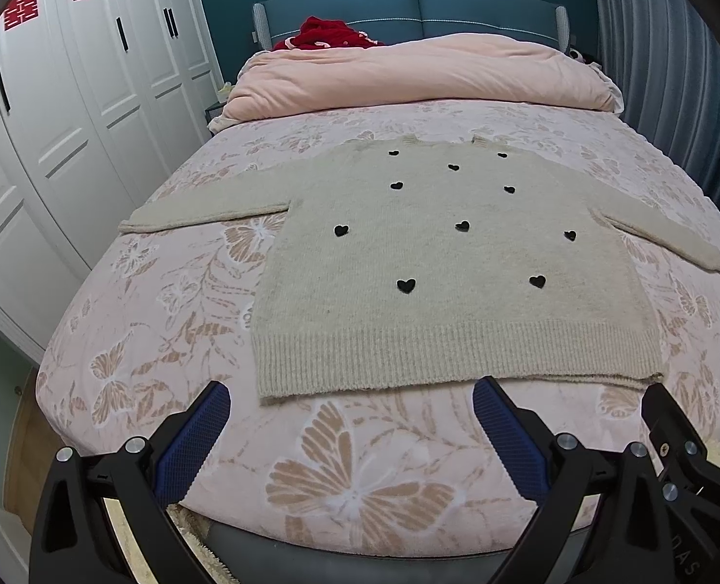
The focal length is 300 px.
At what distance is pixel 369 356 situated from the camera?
0.26m

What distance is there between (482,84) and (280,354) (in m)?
1.08

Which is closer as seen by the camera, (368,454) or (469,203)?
(368,454)

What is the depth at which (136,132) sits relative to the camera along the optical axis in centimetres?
99.3

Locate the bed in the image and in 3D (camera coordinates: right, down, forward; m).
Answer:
[350,463], at (-0.006, 0.137, 0.210)

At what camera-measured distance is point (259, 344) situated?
0.941 ft

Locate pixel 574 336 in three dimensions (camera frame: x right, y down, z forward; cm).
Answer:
(21.9, 4.5, 24.4)

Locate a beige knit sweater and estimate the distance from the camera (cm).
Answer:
[447,279], 31.2 cm

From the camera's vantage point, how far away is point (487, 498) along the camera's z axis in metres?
0.18

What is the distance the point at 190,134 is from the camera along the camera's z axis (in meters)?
1.43

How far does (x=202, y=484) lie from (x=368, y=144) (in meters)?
0.64

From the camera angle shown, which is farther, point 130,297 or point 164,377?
point 130,297

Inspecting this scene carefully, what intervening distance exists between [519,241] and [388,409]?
26.1 cm

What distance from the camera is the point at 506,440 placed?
8.0 centimetres

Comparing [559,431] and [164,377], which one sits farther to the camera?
[164,377]

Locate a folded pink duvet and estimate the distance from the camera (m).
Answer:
[423, 76], 0.780 m

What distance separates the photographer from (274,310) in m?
0.31

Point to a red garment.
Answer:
(331, 32)

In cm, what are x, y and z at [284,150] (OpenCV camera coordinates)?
(-17.8, -33.8, 63.7)

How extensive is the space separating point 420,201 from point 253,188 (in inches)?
12.24

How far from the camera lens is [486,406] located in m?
0.10
